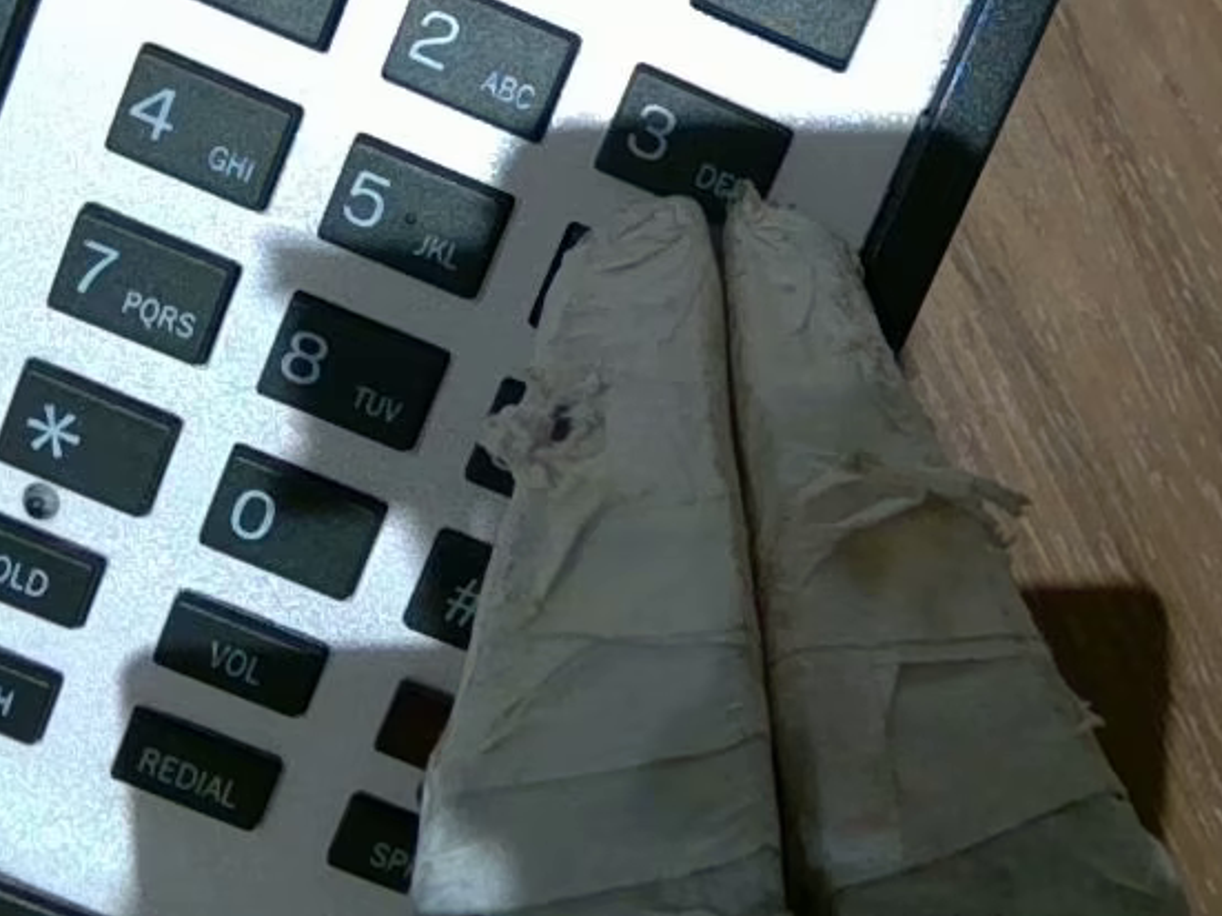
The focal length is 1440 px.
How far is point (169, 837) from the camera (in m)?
0.14
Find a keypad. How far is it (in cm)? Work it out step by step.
Location: (351, 369)
Endpoints: (274, 339), (431, 405)
Apparent size = √((431 − 274)² + (405 − 339)²) = 170 px
True size ≈ 1.5 cm
Depth = focal length × true size / apparent size = 1440 × 1.5 / 170 = 12.7 cm
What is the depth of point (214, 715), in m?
0.13
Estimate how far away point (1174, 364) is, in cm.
16.9
